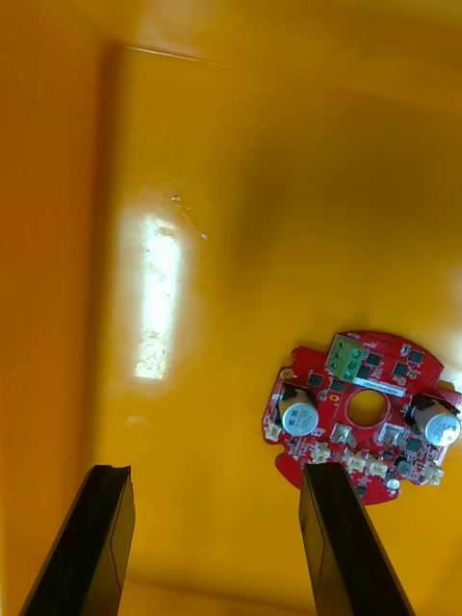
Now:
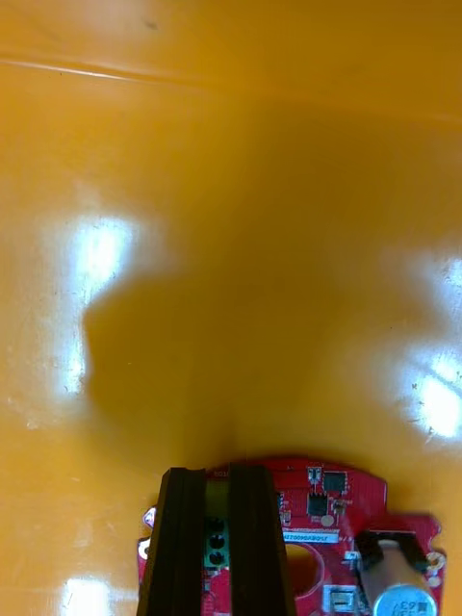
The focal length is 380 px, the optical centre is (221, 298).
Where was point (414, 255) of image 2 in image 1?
out of view
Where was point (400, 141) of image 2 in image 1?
out of view
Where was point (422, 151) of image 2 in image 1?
out of view
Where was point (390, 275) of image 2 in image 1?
out of view
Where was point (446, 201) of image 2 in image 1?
out of view
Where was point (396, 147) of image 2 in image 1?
out of view
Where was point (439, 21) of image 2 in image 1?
out of view
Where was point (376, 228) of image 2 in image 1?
out of view
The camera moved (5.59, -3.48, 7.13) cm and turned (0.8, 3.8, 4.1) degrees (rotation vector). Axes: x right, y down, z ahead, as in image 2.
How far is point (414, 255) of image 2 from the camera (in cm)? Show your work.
In image 1: out of view, so can't triangulate
Depth ≈ 8.9 cm
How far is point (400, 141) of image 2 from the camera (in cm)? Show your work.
In image 1: out of view, so can't triangulate
Depth ≈ 8.0 cm
